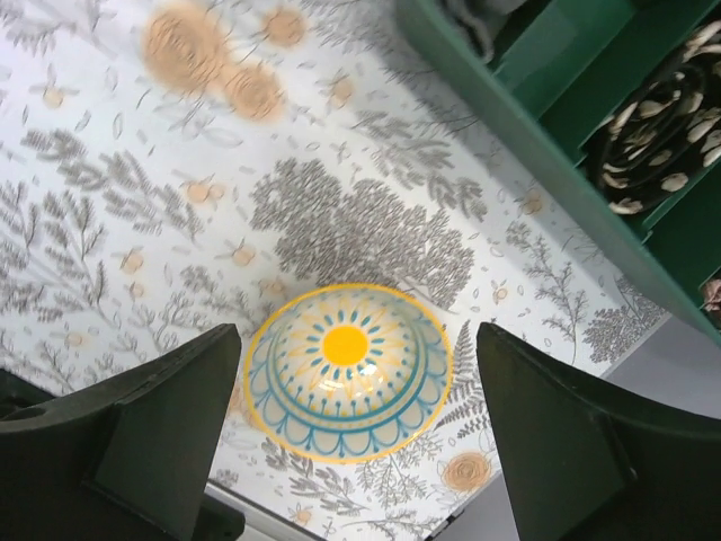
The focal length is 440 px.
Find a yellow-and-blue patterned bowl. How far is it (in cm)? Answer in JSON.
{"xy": [349, 366], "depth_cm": 31.0}
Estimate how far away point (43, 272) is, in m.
0.27
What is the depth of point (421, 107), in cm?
26.8
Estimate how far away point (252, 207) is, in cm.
27.5
